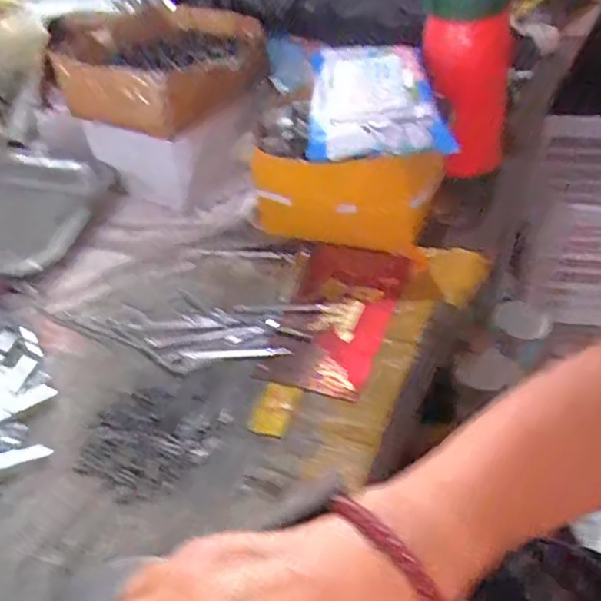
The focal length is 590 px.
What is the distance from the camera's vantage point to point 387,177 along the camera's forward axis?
497 mm

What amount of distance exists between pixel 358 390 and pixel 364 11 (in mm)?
435

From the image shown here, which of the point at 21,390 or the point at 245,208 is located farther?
the point at 245,208

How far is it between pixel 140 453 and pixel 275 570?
19.5cm

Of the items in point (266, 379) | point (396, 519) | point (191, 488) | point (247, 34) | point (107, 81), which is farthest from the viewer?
point (247, 34)

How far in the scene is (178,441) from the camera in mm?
414

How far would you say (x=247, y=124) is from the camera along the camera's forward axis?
1.872 ft

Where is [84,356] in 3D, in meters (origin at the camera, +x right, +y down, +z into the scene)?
(-0.177, 0.046, 0.487)

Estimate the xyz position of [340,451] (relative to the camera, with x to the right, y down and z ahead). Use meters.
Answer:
(0.027, 0.101, 0.396)

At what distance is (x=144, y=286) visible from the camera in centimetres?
53.8

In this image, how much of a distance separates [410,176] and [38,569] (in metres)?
0.39

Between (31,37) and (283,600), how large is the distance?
2.204ft

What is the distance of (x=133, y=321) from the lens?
508 mm

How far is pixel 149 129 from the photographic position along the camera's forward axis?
548mm

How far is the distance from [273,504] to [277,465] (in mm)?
29

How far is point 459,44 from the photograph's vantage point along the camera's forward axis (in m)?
0.53

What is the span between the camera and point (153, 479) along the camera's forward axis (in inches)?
15.56

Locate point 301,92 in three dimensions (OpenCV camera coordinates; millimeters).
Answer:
(1, -208, 593)

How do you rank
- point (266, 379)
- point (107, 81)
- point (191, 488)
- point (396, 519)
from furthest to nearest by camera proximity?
point (107, 81) → point (266, 379) → point (191, 488) → point (396, 519)

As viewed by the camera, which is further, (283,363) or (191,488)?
(283,363)

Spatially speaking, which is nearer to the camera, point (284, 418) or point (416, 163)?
point (284, 418)

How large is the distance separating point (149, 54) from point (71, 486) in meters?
0.45

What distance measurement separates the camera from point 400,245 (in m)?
0.55
